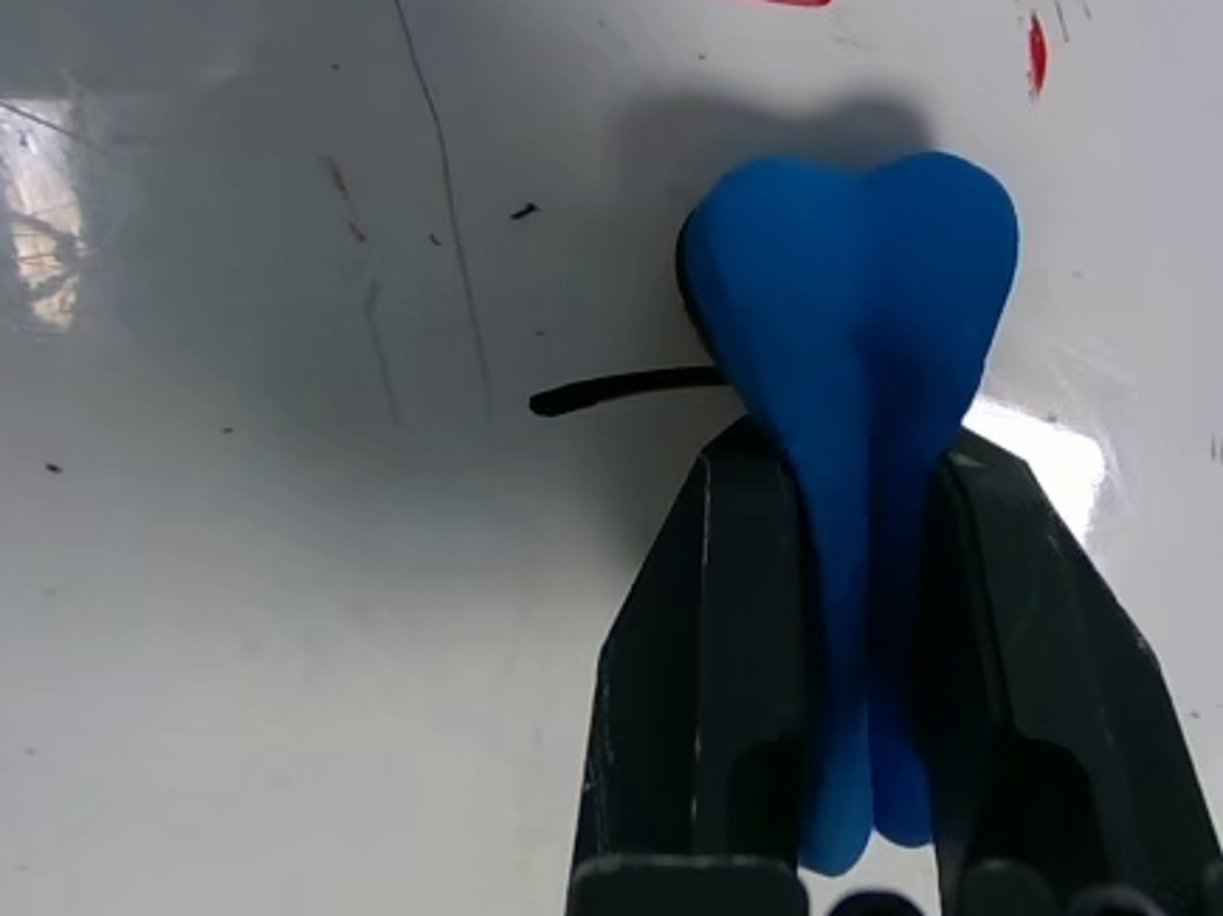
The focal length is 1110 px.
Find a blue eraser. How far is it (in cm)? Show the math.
Pixel: (852, 311)
Endpoints: (845, 167), (869, 837)
Size in pixels = sqrt((869 - 845)^2 + (837 - 167)^2) = 670 px
Actual size ≈ 6.8 cm
Depth = focal length * actual size / size in pixels = 1110 * 6.8 / 670 = 11.3 cm
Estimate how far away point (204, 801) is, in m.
0.136
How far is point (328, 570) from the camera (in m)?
0.131
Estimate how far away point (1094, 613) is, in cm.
9.0
